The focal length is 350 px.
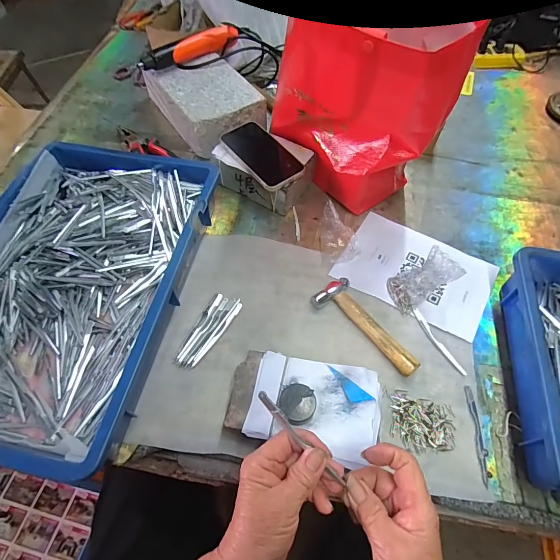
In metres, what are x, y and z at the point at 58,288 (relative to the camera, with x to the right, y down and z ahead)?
(-0.295, 0.012, 0.465)

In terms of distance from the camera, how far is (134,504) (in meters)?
0.413

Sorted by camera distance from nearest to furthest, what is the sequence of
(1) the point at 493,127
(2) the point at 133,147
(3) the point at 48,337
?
(3) the point at 48,337 < (2) the point at 133,147 < (1) the point at 493,127

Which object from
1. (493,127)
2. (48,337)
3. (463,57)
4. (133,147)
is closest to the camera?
(463,57)

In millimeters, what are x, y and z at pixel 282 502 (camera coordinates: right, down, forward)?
(2, 167, 262)

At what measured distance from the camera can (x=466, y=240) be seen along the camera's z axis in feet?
1.795

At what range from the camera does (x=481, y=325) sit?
1.542ft

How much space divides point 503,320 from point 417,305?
116mm

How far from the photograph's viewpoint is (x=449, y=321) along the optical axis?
0.473 metres

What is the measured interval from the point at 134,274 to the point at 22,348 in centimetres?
15.9

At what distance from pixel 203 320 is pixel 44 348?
198 millimetres

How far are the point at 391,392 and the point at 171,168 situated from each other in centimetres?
43.5

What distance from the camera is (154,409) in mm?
405

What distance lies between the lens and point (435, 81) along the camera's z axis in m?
0.380

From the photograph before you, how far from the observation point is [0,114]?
1.028 meters

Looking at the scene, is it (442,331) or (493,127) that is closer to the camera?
(442,331)

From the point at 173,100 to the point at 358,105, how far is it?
1.123ft

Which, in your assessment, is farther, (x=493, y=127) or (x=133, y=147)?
(x=493, y=127)

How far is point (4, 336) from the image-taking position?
43.0 centimetres

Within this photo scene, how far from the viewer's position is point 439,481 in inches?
14.66

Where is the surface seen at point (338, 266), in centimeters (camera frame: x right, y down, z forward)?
(8.7, -2.1, 51.9)

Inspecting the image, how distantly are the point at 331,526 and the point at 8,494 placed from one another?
53.6 cm

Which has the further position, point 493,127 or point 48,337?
point 493,127
